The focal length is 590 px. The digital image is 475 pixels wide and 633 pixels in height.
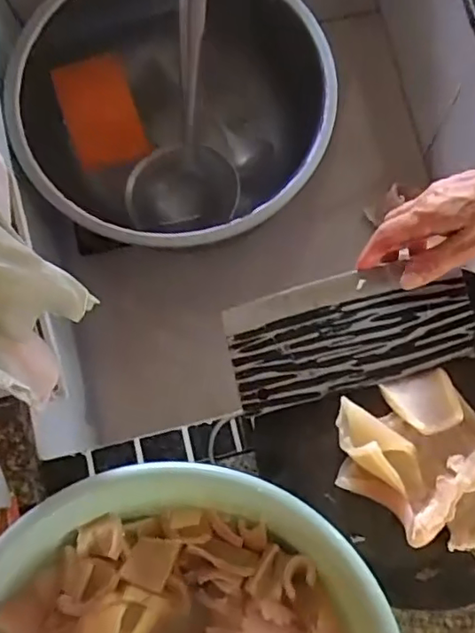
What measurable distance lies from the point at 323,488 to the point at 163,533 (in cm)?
12.4

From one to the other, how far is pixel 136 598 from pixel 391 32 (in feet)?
2.28

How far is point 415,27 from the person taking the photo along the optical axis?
2.270 ft

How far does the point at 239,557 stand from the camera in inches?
16.57

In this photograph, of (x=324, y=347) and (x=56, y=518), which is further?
(x=324, y=347)

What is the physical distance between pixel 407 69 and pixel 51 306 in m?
0.57

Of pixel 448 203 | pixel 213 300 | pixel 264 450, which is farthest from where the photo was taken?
pixel 213 300

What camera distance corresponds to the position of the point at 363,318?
0.46 m

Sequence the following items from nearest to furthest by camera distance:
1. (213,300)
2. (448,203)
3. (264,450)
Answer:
(448,203)
(264,450)
(213,300)

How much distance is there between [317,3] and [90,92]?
32.1 centimetres

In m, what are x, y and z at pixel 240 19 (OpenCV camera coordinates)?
(0.005, -0.323, 0.677)

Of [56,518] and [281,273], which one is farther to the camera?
[281,273]

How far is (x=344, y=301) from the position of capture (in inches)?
18.21

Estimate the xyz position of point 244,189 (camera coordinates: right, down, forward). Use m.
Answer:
(0.009, -0.146, 0.697)

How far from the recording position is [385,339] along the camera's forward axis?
0.45 m

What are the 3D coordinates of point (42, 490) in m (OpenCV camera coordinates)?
(-0.153, 0.138, 0.465)

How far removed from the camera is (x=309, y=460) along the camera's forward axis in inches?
17.05

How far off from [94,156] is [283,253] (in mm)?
243

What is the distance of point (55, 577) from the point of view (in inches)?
16.18

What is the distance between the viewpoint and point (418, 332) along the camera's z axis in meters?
0.45

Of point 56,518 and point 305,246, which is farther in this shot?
point 305,246

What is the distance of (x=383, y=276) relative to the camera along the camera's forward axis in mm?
464

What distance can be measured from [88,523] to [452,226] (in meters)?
0.33
